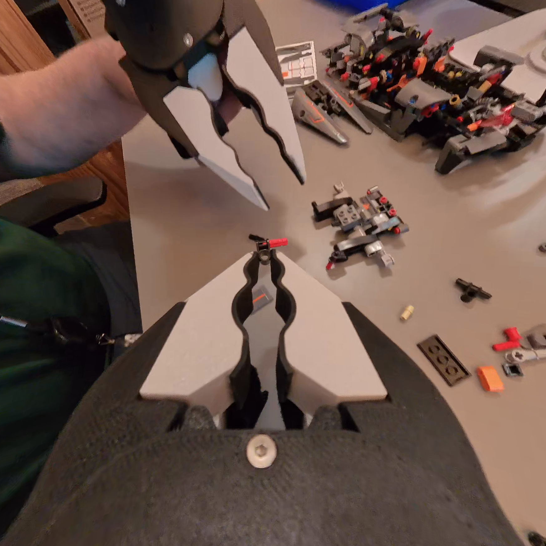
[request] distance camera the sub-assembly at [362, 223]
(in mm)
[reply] about 233 mm
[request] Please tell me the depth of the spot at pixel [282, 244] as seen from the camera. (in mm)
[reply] about 156 mm
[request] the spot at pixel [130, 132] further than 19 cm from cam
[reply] yes
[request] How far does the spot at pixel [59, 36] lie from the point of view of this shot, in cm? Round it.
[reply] about 68 cm
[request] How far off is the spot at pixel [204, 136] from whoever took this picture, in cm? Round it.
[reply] about 18 cm
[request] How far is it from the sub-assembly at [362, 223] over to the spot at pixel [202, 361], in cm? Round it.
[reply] about 20 cm
